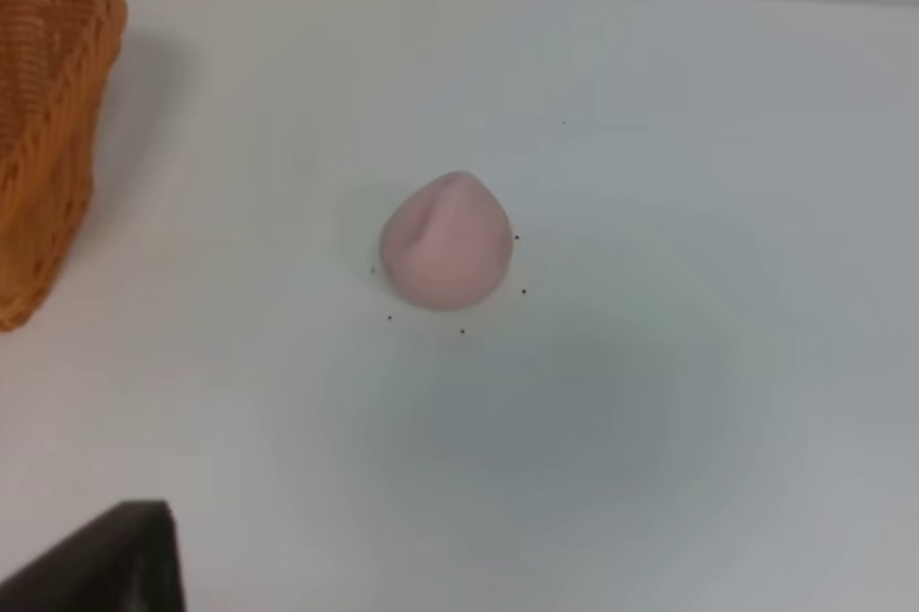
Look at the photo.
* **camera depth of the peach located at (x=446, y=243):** 47.5cm.
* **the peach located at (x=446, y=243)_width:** 6.6cm.
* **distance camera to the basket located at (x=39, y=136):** 45.6cm.
